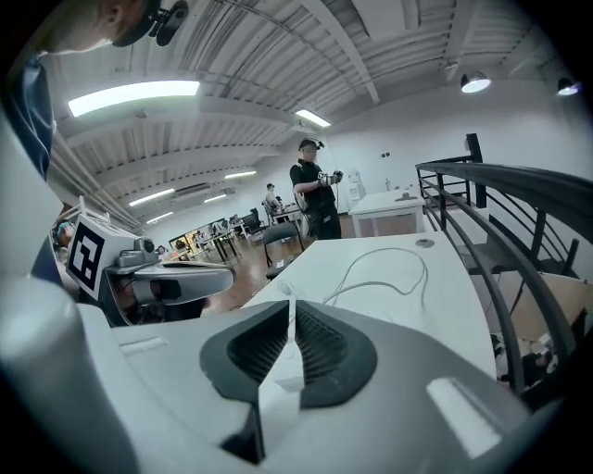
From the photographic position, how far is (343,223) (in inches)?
134.05

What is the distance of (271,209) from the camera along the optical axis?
3.42 m

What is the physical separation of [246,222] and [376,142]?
4.33m

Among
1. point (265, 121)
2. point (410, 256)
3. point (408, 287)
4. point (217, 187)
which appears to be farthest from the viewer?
point (217, 187)

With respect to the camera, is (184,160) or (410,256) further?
(184,160)

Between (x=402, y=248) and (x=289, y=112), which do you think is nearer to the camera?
(x=402, y=248)

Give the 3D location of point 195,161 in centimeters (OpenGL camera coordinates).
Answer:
(-226.4, 162.2, -257.8)

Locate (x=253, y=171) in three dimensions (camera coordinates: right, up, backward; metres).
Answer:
(-1.492, 2.211, -4.708)

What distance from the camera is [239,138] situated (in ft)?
9.62

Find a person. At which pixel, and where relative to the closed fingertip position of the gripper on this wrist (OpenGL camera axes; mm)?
(315, 199), offset (213, 384, -1250)

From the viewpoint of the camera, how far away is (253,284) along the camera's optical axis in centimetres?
232.8

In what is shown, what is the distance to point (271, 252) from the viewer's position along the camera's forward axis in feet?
11.39

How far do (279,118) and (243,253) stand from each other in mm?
3736

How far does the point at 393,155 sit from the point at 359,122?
1.16m

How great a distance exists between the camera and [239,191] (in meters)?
5.56

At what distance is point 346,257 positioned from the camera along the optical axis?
19.61 inches

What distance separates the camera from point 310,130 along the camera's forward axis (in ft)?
10.07

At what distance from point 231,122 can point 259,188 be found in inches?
120.60
